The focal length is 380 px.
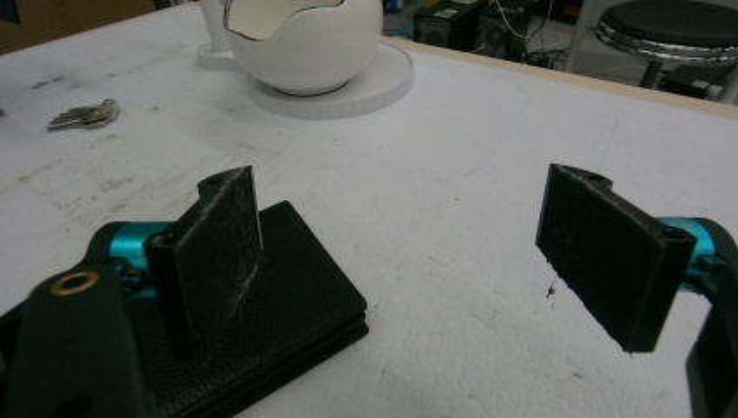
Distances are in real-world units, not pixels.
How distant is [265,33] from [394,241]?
0.248 meters

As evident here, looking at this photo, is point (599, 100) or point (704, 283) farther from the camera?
point (599, 100)

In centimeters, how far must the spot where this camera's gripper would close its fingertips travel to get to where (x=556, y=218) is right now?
4.4

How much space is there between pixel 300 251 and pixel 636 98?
1.095 feet

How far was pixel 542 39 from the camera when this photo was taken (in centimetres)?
209.6

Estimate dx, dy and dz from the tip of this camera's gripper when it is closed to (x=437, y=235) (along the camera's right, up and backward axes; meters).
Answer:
(0.032, -0.010, -0.111)

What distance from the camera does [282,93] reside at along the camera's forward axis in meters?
0.341

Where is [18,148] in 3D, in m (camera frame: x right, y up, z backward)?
(-0.293, 0.050, -0.315)

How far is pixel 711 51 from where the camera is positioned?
2.498ft

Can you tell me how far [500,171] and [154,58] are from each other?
433 mm

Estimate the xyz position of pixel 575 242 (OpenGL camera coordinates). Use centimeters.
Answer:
(5.2, -0.9, -9.5)

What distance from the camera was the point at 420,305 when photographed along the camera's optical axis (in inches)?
7.42

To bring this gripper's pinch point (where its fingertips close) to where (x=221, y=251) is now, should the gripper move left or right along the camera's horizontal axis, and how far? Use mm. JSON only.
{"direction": "left", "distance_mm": 42}

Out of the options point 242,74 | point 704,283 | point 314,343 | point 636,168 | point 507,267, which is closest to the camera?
point 704,283

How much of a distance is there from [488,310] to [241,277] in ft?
0.431

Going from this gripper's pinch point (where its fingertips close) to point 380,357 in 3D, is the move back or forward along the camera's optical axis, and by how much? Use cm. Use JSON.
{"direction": "forward", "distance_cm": 5.7}

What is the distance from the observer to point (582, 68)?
1889mm

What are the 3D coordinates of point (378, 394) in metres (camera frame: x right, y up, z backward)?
(0.004, -0.078, -0.158)

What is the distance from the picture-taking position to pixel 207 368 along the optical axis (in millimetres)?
151

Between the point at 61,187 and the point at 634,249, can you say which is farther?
the point at 61,187

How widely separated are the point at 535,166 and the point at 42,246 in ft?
1.065

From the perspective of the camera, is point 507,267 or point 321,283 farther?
point 507,267

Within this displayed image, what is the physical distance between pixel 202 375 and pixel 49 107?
0.372 metres

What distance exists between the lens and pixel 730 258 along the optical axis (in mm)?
74

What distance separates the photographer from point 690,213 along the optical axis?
0.747 feet

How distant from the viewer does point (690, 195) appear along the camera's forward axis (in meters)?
0.239

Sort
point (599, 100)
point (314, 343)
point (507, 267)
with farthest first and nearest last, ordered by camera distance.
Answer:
1. point (599, 100)
2. point (507, 267)
3. point (314, 343)
